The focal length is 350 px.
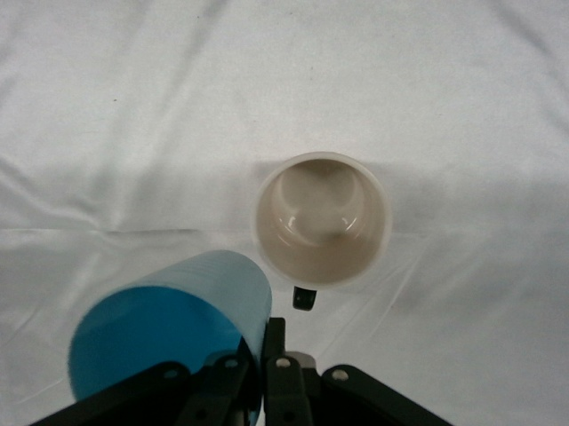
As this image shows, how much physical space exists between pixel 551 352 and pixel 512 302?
0.07 meters

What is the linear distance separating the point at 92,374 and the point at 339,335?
9.46 inches

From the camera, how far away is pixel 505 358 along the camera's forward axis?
334mm

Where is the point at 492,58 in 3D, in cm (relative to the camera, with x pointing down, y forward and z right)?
(-12.9, 27.8, 16.7)

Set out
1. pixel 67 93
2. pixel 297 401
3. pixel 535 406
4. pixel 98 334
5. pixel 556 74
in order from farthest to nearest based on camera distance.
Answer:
pixel 535 406
pixel 67 93
pixel 556 74
pixel 98 334
pixel 297 401

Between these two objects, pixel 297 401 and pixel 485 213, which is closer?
pixel 297 401

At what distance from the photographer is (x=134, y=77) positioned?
11.83 inches

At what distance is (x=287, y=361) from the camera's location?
4.68 inches

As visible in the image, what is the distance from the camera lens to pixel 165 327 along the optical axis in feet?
0.64

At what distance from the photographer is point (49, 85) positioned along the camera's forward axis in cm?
30.7

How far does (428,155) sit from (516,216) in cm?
9.7

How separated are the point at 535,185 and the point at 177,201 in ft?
1.05

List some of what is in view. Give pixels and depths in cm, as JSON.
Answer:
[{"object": "mug", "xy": [323, 219], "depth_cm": 31.6}, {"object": "blue cup", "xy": [168, 331], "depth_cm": 19.4}]

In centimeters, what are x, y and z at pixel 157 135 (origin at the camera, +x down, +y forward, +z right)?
(-7.4, 31.0, -11.7)

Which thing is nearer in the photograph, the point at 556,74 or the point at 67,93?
the point at 556,74

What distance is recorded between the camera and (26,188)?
1.081 feet

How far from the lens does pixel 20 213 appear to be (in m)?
0.34

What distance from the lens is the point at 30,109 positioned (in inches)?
12.33
